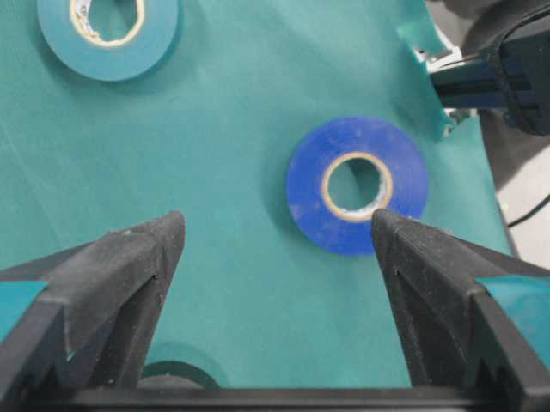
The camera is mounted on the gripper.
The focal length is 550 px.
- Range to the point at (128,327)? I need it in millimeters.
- approx. 134 millimeters
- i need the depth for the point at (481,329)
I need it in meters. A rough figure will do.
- approx. 0.09 meters
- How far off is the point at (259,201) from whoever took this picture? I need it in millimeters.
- approx. 312 millimeters
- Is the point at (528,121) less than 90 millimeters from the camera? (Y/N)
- N
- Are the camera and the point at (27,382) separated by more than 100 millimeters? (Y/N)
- N
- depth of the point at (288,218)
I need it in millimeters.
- approx. 313 millimeters
